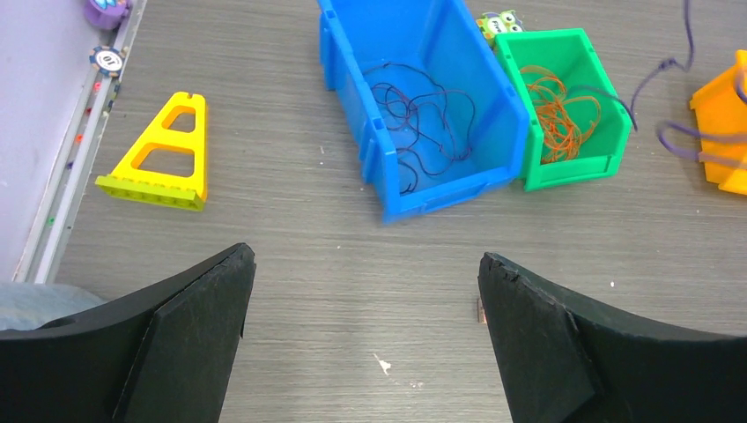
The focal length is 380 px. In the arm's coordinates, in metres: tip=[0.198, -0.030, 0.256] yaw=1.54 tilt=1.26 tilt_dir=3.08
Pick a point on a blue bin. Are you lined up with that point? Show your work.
Blue bin: at (385, 37)
Going straight down, the gripper lands at: (339, 325)
Error right in the image: about 0.042 m
Error up in the image: about 0.335 m
Image right, in the arm's axes = (cos(yaw), sin(yaw)) = (cos(1.54), sin(1.54)) = (0.031, 1.000)
Image up, in the arm's axes = (-sin(yaw), cos(yaw)) = (-1.000, 0.031)
Move = error right * image right + error up * image up = 0.042 * (0.031, 1.000) + 0.335 * (-1.000, 0.031) = (-0.334, 0.052) m
Target = tip + move = (0.198, -0.030) + (-0.334, 0.052) = (-0.136, 0.022) m
Length of the move = sqrt((-0.334)^2 + 0.052^2) = 0.338 m
Lined up (within 0.02 m)? 0.338 >= 0.02, so no
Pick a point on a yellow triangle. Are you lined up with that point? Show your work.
Yellow triangle: at (133, 184)
Going straight down, the gripper lands at: (339, 325)
Error right in the image: about -0.208 m
Error up in the image: about 0.127 m
Image right, in the arm's axes = (cos(yaw), sin(yaw)) = (cos(1.54), sin(1.54)) = (0.031, 1.000)
Image up, in the arm's axes = (-sin(yaw), cos(yaw)) = (-1.000, 0.031)
Move = error right * image right + error up * image up = -0.208 * (0.031, 1.000) + 0.127 * (-1.000, 0.031) = (-0.133, -0.204) m
Target = tip + move = (0.198, -0.030) + (-0.133, -0.204) = (0.065, -0.234) m
Length of the move = sqrt((-0.133)^2 + (-0.204)^2) = 0.244 m
Lined up (within 0.02 m)? 0.244 >= 0.02, so no
